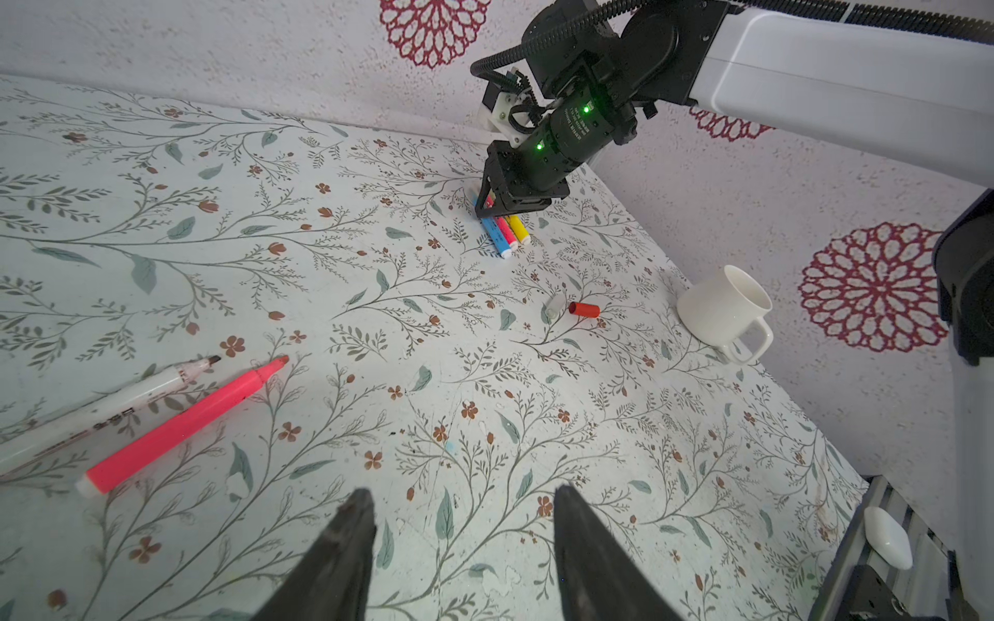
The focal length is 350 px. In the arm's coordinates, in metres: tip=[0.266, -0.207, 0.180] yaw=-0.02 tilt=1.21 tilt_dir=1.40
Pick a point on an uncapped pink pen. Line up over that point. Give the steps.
Uncapped pink pen: pixel (183, 425)
Where the gripper would land: (357, 578)
Offset right in the picture ≈ -0.123 m
Offset up in the picture ≈ 0.070 m
Picture right, in the arm's axes = (cos(yaw), sin(yaw)) = (cos(-0.02), sin(-0.02)) = (1.000, -0.020)
Picture up, in the arm's axes = (-sin(yaw), cos(yaw)) = (0.020, 1.000)
Move = offset right · picture right + offset up · picture up = -0.123 · (1.000, -0.020) + 0.070 · (0.020, 1.000) = (-0.122, 0.072) m
Goal = tip + move = (0.266, -0.207) + (-0.122, 0.072) = (0.144, -0.135) m
Distance to move = √((-0.122)² + 0.072²) = 0.142 m
Lined up before the move (within 0.02 m)? 0.142 ≥ 0.02, so no
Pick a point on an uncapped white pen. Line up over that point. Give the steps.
Uncapped white pen: pixel (107, 409)
Where the gripper would land: (357, 578)
Offset right in the picture ≈ -0.163 m
Offset up in the picture ≈ 0.071 m
Picture right, in the arm's axes = (cos(yaw), sin(yaw)) = (cos(-0.02), sin(-0.02)) = (1.000, -0.020)
Picture up, in the arm's axes = (-sin(yaw), cos(yaw)) = (0.020, 1.000)
Move = offset right · picture right + offset up · picture up = -0.163 · (1.000, -0.020) + 0.071 · (0.020, 1.000) = (-0.162, 0.074) m
Goal = tip + move = (0.266, -0.207) + (-0.162, 0.074) = (0.104, -0.133) m
Distance to move = √((-0.162)² + 0.074²) = 0.178 m
Lined up before the move (within 0.02 m)? 0.178 ≥ 0.02, so no
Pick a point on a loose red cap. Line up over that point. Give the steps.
Loose red cap: pixel (584, 309)
Where the gripper would land: (357, 578)
Offset right in the picture ≈ 0.234 m
Offset up in the picture ≈ 0.269 m
Picture right, in the arm's axes = (cos(yaw), sin(yaw)) = (cos(-0.02), sin(-0.02)) = (1.000, -0.020)
Picture up, in the arm's axes = (-sin(yaw), cos(yaw)) = (0.020, 1.000)
Move = offset right · picture right + offset up · picture up = 0.234 · (1.000, -0.020) + 0.269 · (0.020, 1.000) = (0.239, 0.264) m
Goal = tip + move = (0.266, -0.207) + (0.239, 0.264) = (0.505, 0.057) m
Distance to move = √(0.239² + 0.264²) = 0.356 m
Lined up before the move (within 0.02 m)? 0.356 ≥ 0.02, so no
